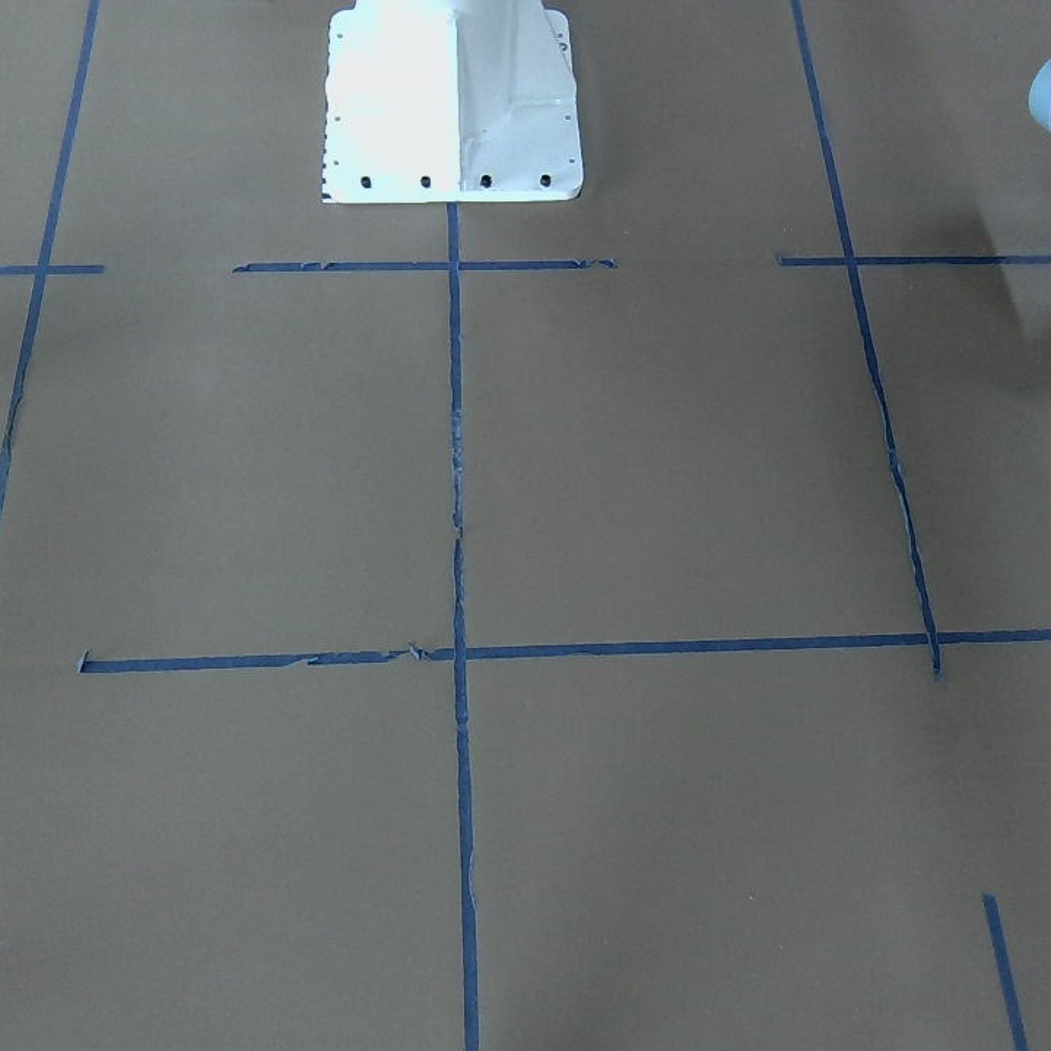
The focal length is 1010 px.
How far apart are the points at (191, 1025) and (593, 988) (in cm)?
28.7
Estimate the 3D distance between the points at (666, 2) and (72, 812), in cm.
104.0
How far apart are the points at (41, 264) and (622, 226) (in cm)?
56.7
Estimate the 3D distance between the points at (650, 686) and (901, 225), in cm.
56.9
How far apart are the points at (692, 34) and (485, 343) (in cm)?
47.6
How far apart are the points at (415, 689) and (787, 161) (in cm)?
68.4
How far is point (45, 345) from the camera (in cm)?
93.8
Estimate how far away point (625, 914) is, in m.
0.756
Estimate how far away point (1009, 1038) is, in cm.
73.1
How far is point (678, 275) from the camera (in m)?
1.010
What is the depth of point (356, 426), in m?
0.917
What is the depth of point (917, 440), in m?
0.939
